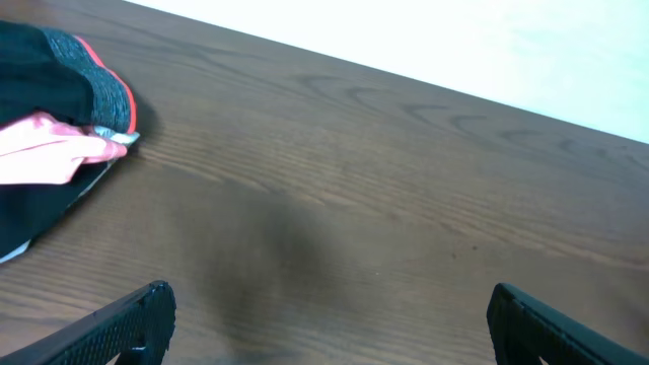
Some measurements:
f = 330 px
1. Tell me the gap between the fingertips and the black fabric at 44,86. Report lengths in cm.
about 34.1 cm
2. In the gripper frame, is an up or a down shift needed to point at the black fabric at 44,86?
up
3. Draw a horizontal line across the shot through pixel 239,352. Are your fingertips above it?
yes
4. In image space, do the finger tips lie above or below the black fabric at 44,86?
below
